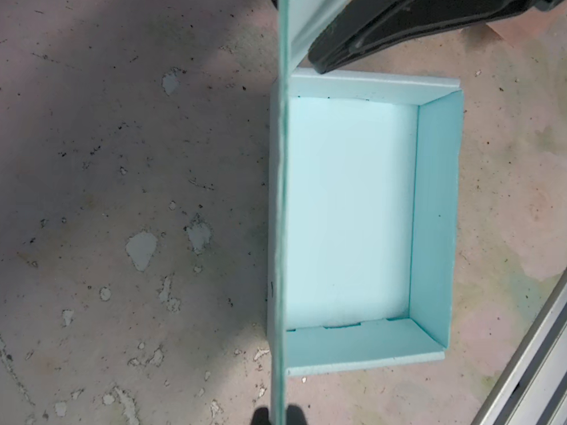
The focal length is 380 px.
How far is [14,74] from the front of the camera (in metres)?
0.226

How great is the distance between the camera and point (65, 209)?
229mm

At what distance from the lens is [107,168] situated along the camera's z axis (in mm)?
236

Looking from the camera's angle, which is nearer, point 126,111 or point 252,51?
point 126,111

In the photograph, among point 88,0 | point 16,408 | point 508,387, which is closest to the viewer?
point 16,408

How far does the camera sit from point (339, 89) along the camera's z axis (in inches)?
8.96

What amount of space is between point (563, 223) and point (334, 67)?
10.90 inches

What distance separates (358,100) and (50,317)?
0.731 ft

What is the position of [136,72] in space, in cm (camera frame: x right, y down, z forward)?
(-9.5, -8.4, 24.3)

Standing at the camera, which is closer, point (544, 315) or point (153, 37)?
point (153, 37)

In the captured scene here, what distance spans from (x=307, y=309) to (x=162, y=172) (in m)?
0.125

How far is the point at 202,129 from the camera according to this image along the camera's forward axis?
25.0cm

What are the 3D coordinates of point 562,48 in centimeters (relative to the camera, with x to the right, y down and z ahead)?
(23.3, -12.8, 32.4)

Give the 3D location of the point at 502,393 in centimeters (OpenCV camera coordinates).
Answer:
(16.1, 12.5, 29.2)

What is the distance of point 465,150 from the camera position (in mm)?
296

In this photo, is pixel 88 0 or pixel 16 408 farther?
pixel 88 0

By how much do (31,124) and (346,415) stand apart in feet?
0.868

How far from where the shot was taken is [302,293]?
250 millimetres

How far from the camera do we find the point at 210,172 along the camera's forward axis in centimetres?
25.0

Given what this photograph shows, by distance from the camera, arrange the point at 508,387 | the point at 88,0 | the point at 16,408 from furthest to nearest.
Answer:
1. the point at 508,387
2. the point at 88,0
3. the point at 16,408

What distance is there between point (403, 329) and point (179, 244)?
15.3cm

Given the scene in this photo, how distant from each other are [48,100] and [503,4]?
240 millimetres

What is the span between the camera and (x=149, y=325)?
23.7 cm
